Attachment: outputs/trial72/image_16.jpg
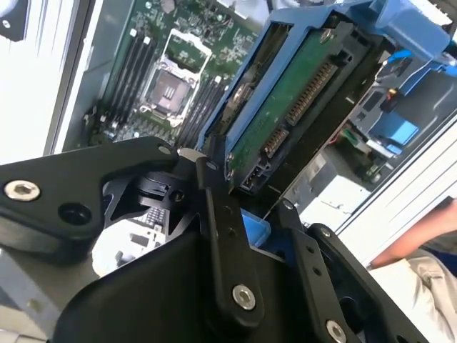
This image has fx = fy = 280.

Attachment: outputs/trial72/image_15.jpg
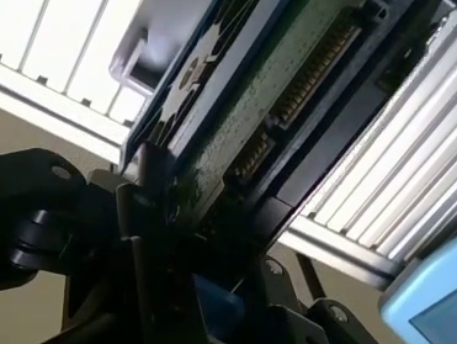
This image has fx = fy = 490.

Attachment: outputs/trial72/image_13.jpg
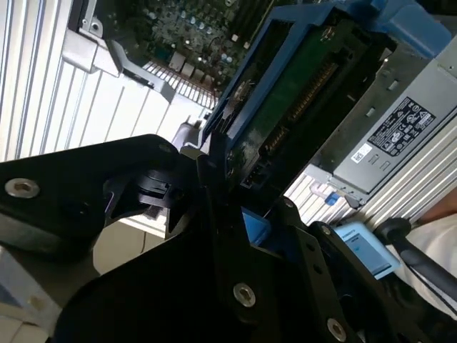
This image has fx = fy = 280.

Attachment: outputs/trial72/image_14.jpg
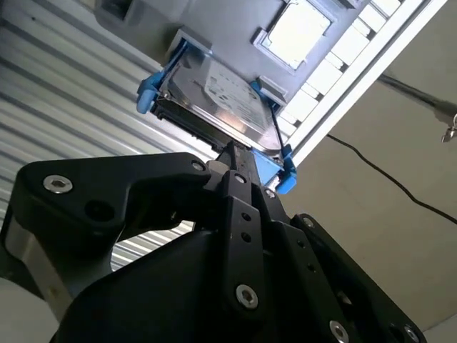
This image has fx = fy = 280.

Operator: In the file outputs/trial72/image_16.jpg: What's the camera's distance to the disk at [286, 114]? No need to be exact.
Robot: 112 mm.
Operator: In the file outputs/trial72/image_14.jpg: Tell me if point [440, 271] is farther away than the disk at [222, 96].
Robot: Yes.
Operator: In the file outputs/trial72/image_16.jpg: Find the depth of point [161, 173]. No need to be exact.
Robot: 104 mm.
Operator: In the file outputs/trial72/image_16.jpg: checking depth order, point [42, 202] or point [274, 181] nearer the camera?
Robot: Point [42, 202].
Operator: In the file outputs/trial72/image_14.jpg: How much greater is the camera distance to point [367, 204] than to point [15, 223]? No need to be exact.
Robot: 1430 mm.
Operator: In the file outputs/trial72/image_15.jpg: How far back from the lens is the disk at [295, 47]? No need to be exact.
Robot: 119 mm.
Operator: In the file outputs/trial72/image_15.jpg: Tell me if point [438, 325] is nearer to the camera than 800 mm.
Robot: Yes.
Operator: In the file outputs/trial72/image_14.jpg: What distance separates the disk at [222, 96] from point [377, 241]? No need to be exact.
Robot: 1772 mm.
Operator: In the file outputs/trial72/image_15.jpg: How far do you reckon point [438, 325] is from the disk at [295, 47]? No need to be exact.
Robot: 486 mm.
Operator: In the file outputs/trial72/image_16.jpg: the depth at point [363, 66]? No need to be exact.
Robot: 98 mm.
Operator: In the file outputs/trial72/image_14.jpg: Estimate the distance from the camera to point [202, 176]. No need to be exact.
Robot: 110 mm.
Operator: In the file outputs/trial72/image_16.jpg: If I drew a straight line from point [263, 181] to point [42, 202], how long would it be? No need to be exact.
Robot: 79 mm.
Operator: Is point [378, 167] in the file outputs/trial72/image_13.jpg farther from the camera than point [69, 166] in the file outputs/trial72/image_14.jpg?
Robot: Yes.
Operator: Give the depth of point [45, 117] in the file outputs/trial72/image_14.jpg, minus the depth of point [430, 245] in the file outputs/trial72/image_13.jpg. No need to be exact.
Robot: -373 mm.
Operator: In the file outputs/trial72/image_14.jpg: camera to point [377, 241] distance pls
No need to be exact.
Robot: 1669 mm.
